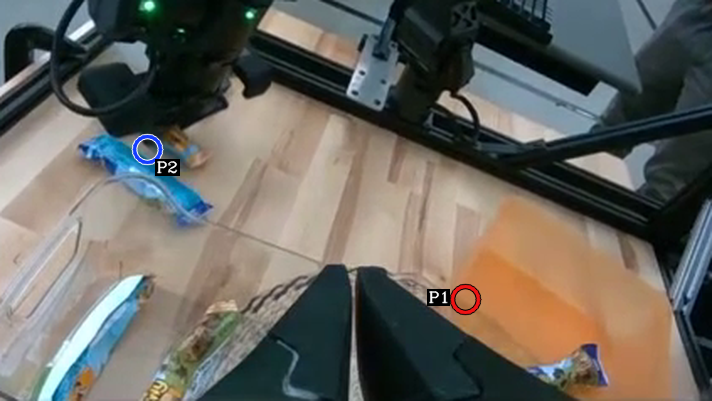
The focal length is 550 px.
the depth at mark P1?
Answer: Roughly 0.544 metres
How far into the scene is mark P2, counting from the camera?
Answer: Roughly 0.517 metres
